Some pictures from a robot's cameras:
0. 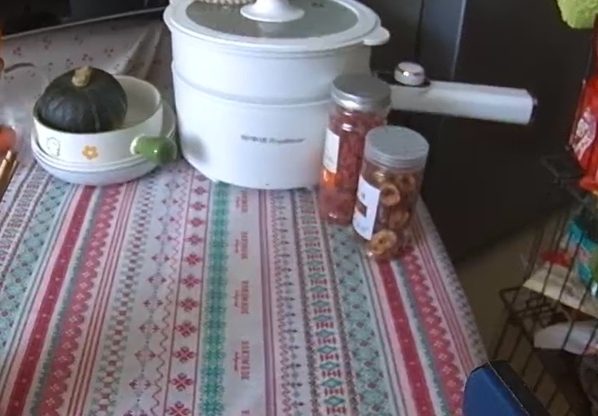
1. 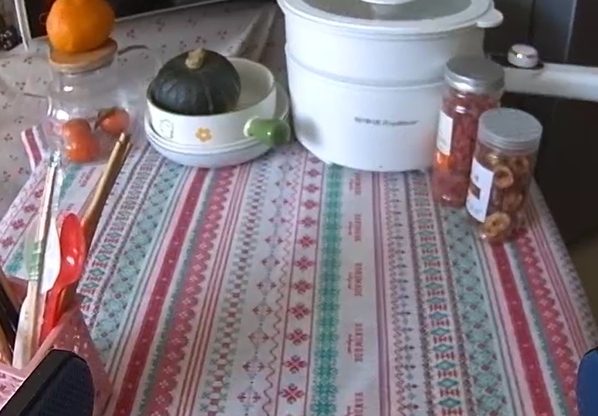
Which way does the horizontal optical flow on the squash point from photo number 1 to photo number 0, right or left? left
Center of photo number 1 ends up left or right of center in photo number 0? left
